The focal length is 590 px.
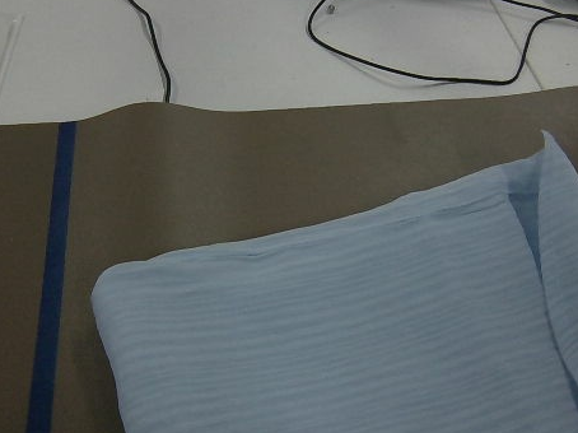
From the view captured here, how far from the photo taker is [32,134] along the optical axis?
1.149ft

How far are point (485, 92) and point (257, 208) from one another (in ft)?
1.080

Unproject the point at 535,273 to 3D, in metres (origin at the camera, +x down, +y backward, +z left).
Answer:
(0.030, -0.315, -0.132)

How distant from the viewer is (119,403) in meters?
0.259

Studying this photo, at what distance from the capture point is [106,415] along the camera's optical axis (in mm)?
257

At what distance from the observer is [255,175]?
34.2 cm

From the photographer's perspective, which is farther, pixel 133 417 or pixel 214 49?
pixel 214 49

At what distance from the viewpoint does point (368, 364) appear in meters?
0.277

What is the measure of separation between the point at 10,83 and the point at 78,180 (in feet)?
0.810

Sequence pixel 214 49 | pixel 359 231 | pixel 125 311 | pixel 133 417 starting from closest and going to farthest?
pixel 133 417, pixel 125 311, pixel 359 231, pixel 214 49

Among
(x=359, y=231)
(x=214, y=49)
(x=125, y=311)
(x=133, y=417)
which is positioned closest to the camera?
(x=133, y=417)

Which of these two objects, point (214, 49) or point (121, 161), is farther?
point (214, 49)

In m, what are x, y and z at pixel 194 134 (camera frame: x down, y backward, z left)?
(-0.049, -0.356, 0.057)

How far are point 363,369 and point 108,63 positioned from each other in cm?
39.9

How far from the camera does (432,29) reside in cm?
61.2

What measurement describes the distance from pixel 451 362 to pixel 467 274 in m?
0.053

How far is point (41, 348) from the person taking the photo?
0.273 m

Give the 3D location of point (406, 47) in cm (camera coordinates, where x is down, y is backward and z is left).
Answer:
(-16.9, -59.3, -11.8)

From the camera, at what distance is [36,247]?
12.01 inches

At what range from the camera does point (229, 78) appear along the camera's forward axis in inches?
21.57

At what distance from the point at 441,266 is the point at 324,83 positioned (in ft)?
0.940

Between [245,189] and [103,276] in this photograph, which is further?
[245,189]

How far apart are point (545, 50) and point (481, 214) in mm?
351
